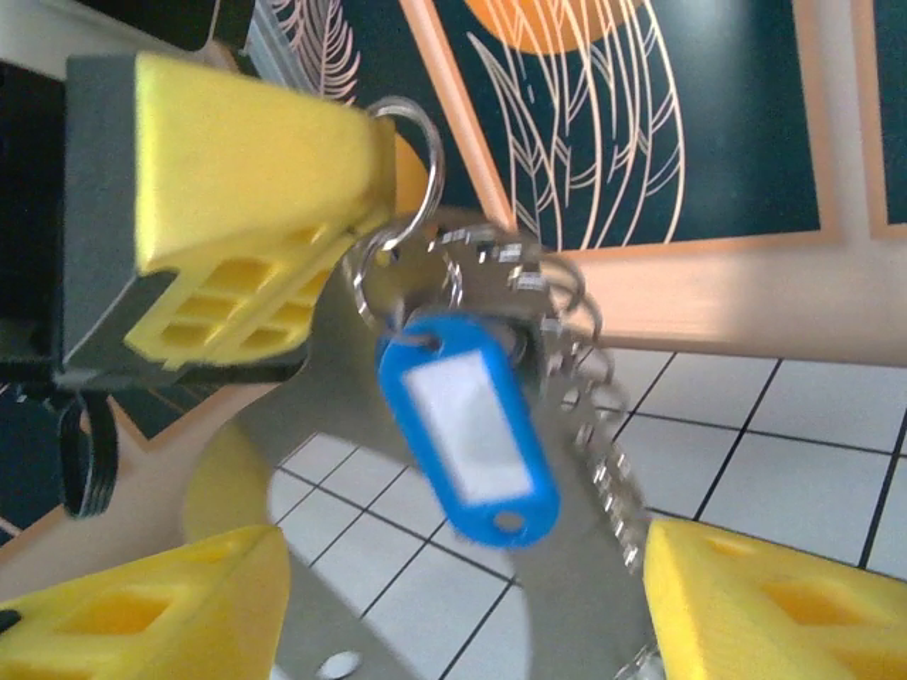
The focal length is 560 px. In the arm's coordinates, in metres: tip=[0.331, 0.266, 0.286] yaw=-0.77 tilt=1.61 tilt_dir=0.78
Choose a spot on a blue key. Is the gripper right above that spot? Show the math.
Blue key: pixel (448, 383)
Where the gripper would land: below the picture
Offset right in the picture ≈ 0.009 m
Offset up in the picture ≈ 0.007 m
Picture right, in the arm's axes = (cos(yaw), sin(yaw)) = (cos(-0.77), sin(-0.77)) = (0.718, -0.696)
Picture up, in the arm's axes = (-sin(yaw), cos(yaw)) = (0.696, 0.718)
Move = offset right × picture right + offset up × picture up = 0.009 × (0.718, -0.696) + 0.007 × (0.696, 0.718) = (0.011, -0.001) m
New position = tip + move = (0.331, 0.266) + (0.011, -0.001) = (0.342, 0.265) m
Distance to move = √(0.011² + (-0.001)²) = 0.011 m
Lined up (within 0.02 m)? 0.011 < 0.02, so yes
